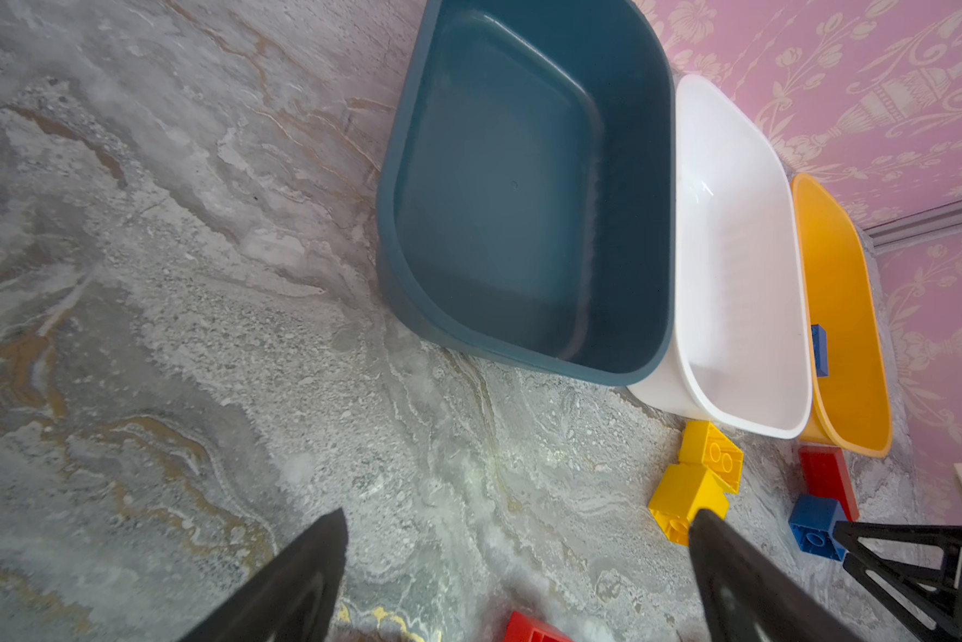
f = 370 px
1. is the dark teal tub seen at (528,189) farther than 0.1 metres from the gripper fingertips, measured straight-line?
yes
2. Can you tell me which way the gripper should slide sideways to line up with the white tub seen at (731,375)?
right
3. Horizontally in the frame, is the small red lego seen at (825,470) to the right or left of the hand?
right
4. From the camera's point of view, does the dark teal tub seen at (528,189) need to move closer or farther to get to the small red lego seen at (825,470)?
farther
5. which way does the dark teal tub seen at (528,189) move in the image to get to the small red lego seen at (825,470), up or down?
down
